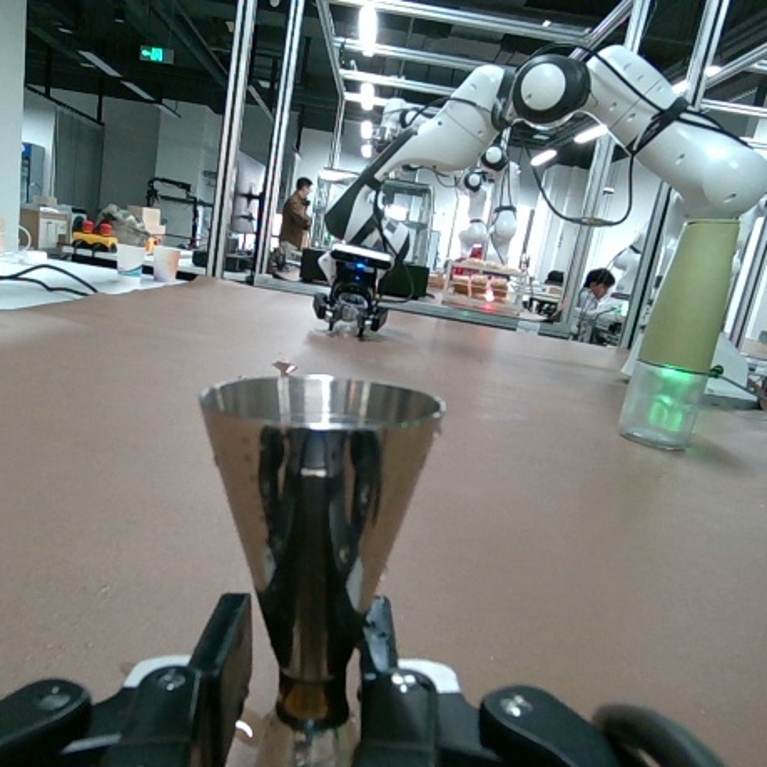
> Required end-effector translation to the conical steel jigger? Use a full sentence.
Your fingertips get to the conical steel jigger if you move the hand 0.2 inches to the right, 2.4 inches up and 2.2 inches back.
